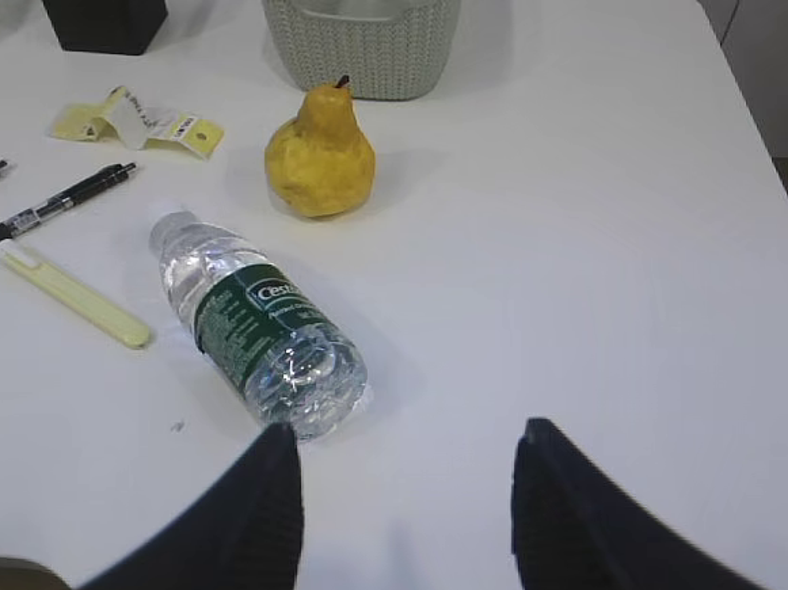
If this photo were flipped vertically, which side of the pale yellow knife at (99, 311) would the dark green label at (252, 305) appear on, left or right? Return JSON.
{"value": "right"}
If the pale yellow knife at (99, 311) shifted slightly right in the frame, would the horizontal distance between the pale yellow knife at (99, 311) and the dark green label at (252, 305) shrink? Return JSON.
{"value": "yes"}
